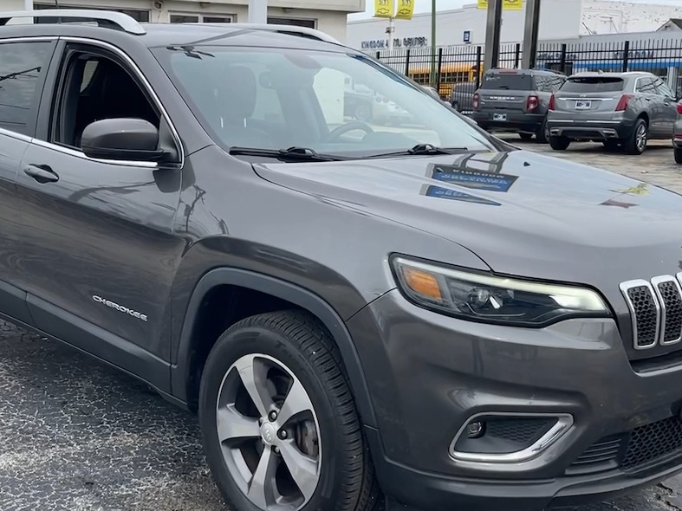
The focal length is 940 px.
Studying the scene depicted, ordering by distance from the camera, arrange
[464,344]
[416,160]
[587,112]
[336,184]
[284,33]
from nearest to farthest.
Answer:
1. [464,344]
2. [336,184]
3. [416,160]
4. [284,33]
5. [587,112]

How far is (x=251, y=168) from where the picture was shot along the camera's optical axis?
10.6 feet

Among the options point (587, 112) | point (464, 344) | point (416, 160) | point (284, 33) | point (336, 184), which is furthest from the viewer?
point (587, 112)

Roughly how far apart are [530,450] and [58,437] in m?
2.18

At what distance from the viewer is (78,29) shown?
4.10 meters

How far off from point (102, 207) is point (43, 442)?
3.50 feet

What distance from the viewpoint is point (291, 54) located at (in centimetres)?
420

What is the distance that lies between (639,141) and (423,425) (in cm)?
1741

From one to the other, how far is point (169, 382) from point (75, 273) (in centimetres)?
70

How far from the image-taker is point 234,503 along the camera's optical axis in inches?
126

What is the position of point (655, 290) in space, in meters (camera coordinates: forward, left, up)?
(2.74, -0.91, -0.10)

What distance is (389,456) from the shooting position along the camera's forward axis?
8.87 ft

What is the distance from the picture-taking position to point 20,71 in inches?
171

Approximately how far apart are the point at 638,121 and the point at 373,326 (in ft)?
56.6

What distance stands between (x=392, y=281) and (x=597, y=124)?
16626 mm

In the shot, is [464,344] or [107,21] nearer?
[464,344]

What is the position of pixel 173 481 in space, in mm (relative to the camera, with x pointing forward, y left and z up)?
(3555, 639, -866)

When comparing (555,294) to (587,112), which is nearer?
(555,294)

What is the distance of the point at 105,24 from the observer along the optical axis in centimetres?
408

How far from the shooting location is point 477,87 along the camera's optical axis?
24954 millimetres

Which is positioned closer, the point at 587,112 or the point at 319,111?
the point at 319,111

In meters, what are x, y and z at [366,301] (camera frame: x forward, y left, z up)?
(2.67, -0.07, -0.13)

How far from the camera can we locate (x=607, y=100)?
60.5 ft
